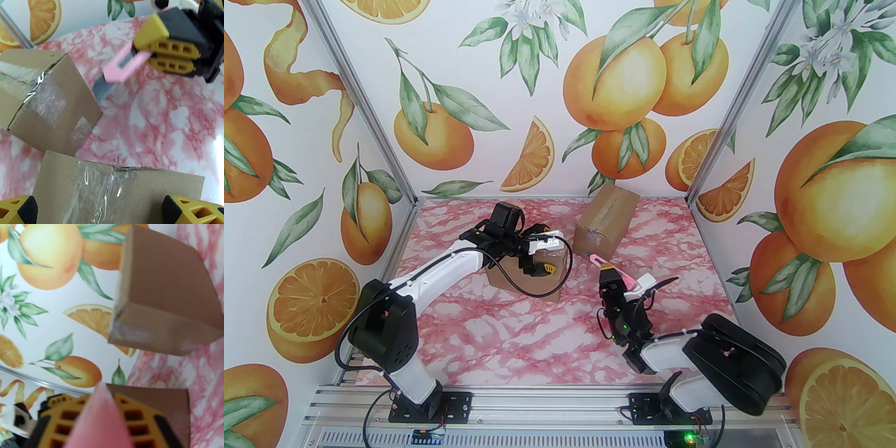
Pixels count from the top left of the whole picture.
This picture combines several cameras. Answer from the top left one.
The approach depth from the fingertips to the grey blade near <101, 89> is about 0.084 m.
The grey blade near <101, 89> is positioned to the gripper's right.
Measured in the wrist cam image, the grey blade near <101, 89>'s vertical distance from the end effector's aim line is 0.045 m up.
